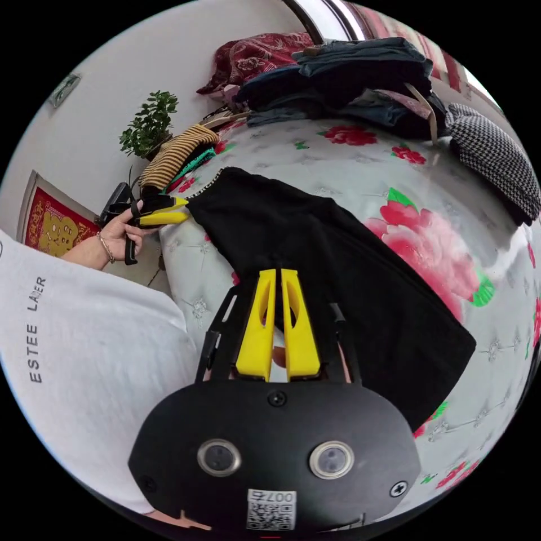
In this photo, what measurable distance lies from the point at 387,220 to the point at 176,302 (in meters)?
0.36

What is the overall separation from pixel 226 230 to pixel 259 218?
0.06 m

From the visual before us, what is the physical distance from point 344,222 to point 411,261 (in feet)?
0.32

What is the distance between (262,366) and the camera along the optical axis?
0.06m

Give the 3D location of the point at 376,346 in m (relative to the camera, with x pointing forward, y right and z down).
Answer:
(0.134, 0.109, 0.074)

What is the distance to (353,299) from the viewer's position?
158 mm

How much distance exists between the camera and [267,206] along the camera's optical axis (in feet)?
0.78

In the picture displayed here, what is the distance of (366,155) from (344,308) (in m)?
0.31

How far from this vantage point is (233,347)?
67 mm

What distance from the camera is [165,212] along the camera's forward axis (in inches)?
11.48

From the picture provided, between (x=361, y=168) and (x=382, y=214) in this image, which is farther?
(x=361, y=168)

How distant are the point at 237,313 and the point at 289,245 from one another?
0.465 ft

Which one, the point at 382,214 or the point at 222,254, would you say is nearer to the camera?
the point at 382,214

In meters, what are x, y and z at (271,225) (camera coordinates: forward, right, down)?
(0.223, 0.001, -0.072)

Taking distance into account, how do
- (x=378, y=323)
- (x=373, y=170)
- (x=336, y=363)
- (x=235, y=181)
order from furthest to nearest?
(x=235, y=181) → (x=373, y=170) → (x=378, y=323) → (x=336, y=363)

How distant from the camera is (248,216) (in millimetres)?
244

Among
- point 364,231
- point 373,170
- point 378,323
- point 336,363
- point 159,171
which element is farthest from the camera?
point 159,171

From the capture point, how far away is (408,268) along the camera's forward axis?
0.468ft

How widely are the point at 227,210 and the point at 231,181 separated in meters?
0.09

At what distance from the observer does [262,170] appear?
12.24 inches

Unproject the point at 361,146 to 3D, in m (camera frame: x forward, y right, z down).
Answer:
(0.244, 0.198, -0.283)

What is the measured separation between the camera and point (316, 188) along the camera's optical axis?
0.24 m

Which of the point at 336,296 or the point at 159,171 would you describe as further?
the point at 159,171
